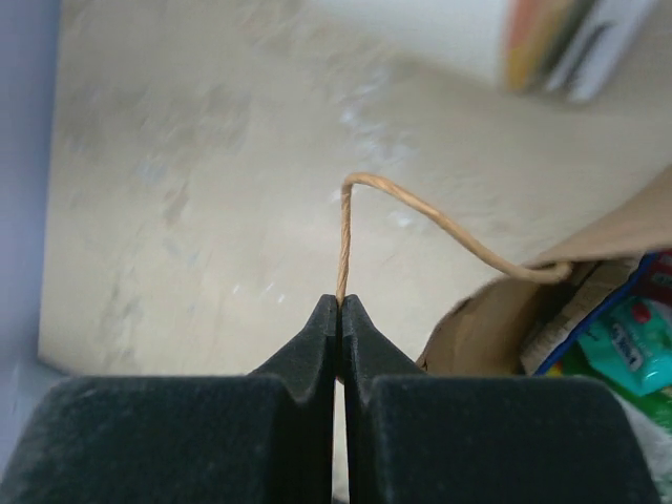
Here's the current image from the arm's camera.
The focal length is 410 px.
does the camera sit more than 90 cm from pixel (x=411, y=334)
no
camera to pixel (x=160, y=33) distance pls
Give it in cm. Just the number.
57.8
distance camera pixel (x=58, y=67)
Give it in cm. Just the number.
66.7
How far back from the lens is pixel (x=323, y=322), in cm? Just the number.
11.0
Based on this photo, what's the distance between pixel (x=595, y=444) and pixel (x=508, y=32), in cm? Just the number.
26.0
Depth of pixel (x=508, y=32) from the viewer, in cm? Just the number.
23.4
